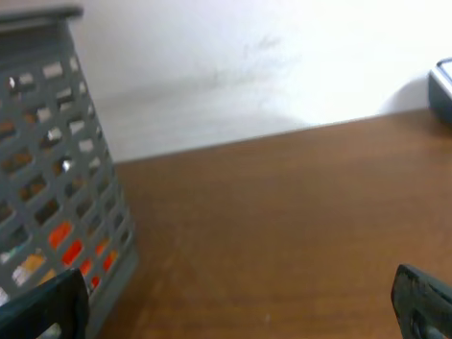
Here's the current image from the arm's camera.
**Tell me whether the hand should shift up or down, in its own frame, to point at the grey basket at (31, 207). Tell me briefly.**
Move down.

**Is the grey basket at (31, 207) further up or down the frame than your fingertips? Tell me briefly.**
In the frame, the grey basket at (31, 207) appears further up.

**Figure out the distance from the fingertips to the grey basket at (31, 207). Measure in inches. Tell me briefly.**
The grey basket lies roughly 8.4 inches from the fingertips.

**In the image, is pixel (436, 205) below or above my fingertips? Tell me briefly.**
In the image, pixel (436, 205) is above the fingertips.

